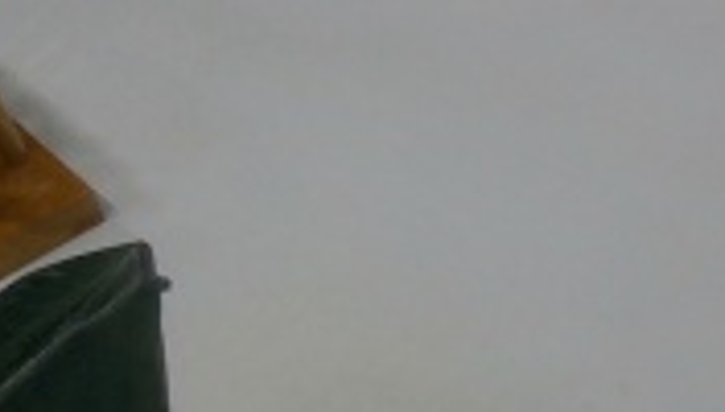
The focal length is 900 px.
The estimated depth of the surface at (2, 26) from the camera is 51cm.
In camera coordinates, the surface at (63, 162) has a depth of 39cm.
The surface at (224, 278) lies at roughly 31cm from the camera.
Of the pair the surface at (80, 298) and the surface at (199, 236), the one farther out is the surface at (199, 236).
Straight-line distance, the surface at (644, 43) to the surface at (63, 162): 25cm.
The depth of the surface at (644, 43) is 38cm.
